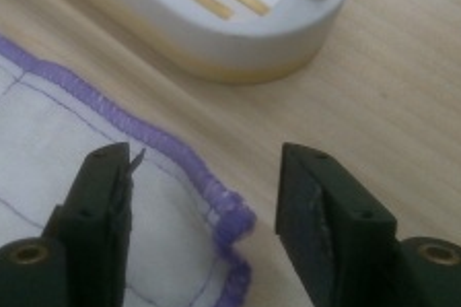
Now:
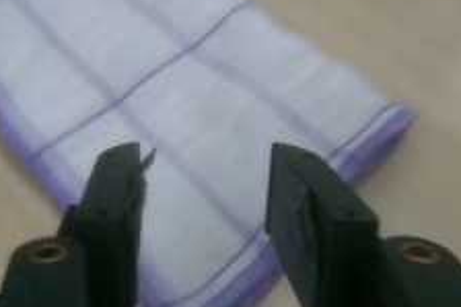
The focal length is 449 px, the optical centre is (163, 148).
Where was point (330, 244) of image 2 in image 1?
on the gripper
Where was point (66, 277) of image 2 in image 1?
on the gripper
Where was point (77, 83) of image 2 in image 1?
out of view
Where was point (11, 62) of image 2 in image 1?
out of view
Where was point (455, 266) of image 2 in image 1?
on the gripper
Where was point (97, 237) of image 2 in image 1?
on the gripper
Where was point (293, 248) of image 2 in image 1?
on the gripper
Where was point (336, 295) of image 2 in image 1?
on the gripper
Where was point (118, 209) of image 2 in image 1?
on the gripper
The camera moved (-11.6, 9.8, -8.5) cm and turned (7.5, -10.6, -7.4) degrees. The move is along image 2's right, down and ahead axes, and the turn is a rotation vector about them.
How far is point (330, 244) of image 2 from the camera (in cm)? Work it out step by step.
Match in image 1: it moves with the camera, so can't triangulate
Depth ~ 7.4 cm
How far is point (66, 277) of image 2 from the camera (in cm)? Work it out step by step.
Match in image 1: it moves with the camera, so can't triangulate
Depth ~ 6.2 cm
